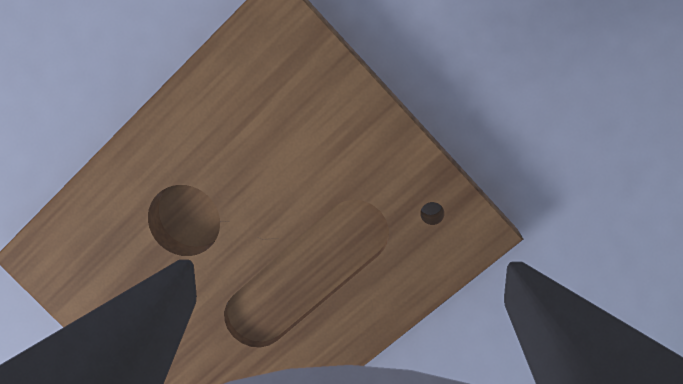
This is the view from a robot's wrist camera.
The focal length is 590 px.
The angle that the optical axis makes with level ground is 74°.
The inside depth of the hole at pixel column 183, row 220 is 0.009 m.
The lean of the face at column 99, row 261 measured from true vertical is 90°.
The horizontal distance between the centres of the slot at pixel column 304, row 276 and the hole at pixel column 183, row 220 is 0.040 m.
